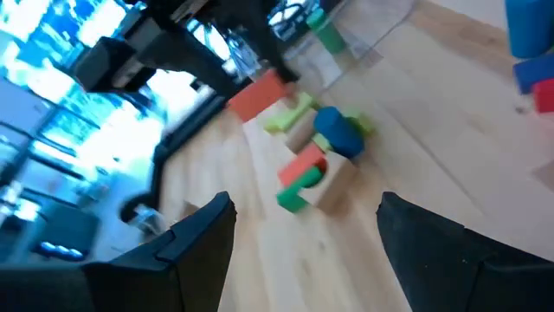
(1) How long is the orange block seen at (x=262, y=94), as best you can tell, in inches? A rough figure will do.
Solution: That's around 1 inch.
